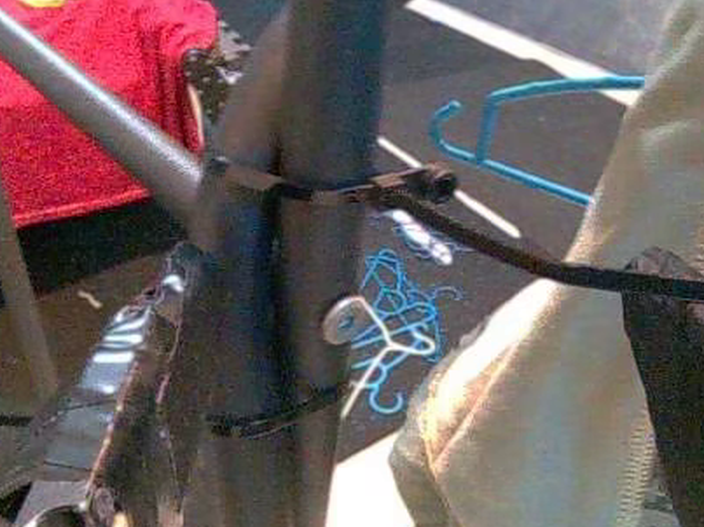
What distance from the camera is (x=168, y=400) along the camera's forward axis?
82 millimetres

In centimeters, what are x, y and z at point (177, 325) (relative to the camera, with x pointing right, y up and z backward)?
(-2.1, -0.8, -8.8)

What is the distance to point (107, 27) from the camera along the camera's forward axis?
1177 millimetres

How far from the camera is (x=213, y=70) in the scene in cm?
114.3

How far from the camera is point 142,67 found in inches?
46.23

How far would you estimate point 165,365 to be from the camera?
0.270 ft

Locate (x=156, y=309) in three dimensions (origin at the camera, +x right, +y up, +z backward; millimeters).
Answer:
(-24, -6, -89)

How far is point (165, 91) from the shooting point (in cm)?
116.9

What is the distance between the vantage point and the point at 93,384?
7.6 cm

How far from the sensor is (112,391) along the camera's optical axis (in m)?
0.075

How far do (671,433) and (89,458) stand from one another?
0.222ft

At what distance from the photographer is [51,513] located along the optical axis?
6.4 centimetres

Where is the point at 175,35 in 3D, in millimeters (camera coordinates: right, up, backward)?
(-295, 382, -1170)
